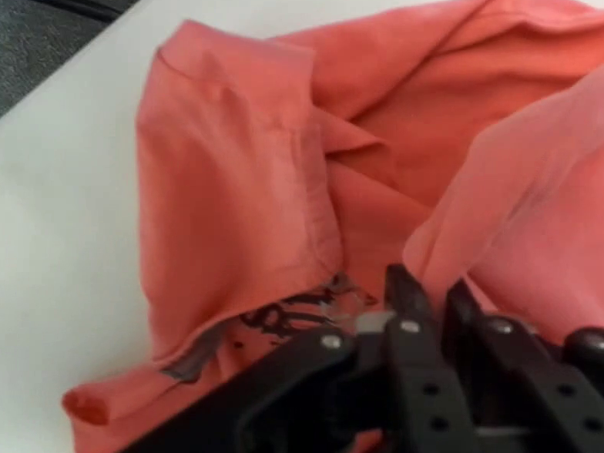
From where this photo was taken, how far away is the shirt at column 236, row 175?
24.2 centimeters
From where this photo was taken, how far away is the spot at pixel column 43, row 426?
40.7 centimeters
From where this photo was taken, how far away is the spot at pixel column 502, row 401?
11.0 centimeters
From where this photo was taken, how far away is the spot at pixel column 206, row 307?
27.5 centimeters
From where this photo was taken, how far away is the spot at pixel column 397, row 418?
9.2 centimeters
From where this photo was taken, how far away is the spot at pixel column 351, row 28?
23.8 centimeters
